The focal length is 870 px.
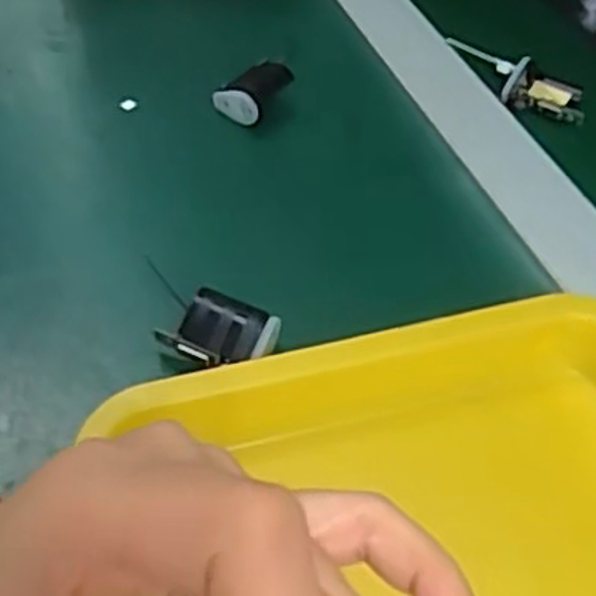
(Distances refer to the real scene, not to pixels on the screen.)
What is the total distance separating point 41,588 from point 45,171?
0.429m

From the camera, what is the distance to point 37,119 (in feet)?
1.780

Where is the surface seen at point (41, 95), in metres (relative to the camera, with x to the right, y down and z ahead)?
(-0.168, -0.133, 0.548)

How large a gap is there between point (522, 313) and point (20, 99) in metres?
0.338

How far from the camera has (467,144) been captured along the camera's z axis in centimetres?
56.1

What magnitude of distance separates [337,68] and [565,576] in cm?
32.4

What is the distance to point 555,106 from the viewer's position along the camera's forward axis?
559mm

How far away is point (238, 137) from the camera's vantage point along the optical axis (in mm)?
540

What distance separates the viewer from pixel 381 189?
0.515m

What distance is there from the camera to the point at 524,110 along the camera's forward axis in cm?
56.2

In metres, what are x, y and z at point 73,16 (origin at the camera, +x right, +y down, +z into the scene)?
(-0.165, -0.208, 0.614)

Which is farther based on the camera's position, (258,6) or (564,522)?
(258,6)

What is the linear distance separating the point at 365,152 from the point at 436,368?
17.4cm

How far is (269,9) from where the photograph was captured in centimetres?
61.2

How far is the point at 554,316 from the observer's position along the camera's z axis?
41.7cm

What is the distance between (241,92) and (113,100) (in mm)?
87

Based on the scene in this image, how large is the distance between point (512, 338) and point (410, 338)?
4.7 centimetres

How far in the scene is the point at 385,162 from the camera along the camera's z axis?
522 mm

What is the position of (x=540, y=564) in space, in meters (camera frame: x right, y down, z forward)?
(0.092, 0.101, 0.365)
